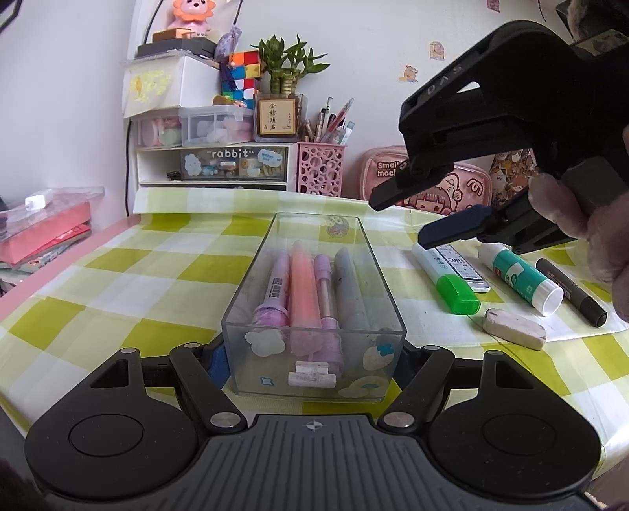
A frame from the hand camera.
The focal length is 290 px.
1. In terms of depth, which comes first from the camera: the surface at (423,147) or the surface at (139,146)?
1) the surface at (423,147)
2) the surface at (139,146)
1) the surface at (423,147)
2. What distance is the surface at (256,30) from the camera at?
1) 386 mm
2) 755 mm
1) 386 mm
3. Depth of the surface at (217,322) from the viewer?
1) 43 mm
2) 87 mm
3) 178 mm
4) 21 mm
3) 178 mm
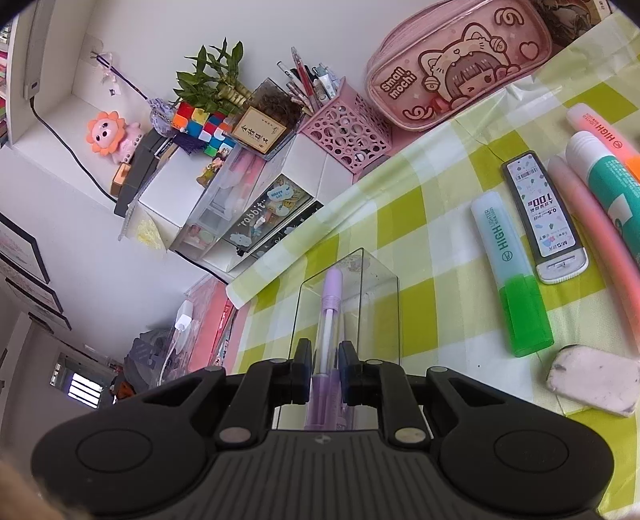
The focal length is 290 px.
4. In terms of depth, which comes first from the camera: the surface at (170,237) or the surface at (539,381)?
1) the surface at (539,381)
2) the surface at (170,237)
1) the surface at (539,381)
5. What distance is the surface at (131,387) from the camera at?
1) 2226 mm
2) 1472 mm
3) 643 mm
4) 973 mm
1) 2226 mm
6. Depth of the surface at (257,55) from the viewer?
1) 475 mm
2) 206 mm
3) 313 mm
3) 313 mm
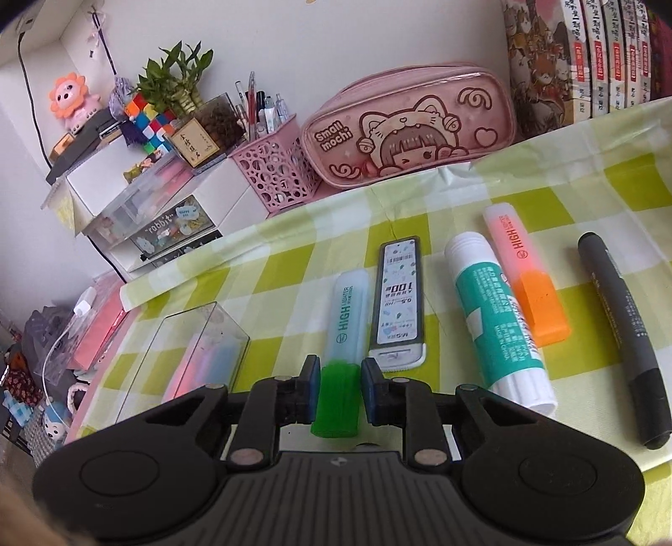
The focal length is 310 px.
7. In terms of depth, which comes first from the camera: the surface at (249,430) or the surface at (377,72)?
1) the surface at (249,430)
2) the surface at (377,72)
1) the surface at (249,430)
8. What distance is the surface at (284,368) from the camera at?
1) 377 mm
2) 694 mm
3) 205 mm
3) 205 mm
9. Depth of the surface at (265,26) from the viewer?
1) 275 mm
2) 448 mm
1) 275 mm
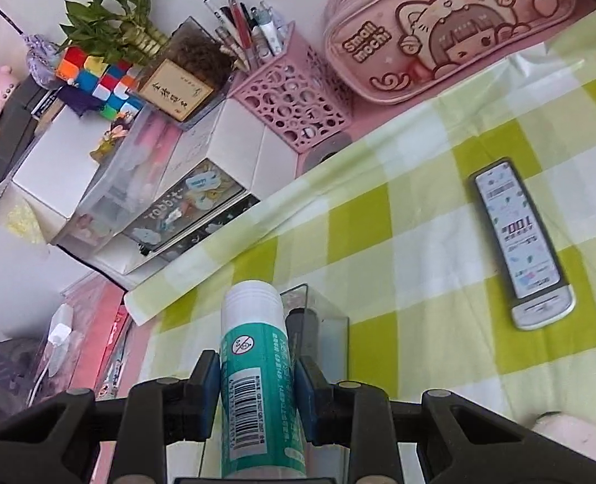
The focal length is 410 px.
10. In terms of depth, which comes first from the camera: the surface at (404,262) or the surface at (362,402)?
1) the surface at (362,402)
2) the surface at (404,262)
1) the surface at (362,402)
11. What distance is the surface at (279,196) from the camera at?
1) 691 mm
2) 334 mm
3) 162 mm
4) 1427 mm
2) 334 mm
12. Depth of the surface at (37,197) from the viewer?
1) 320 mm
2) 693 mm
1) 320 mm
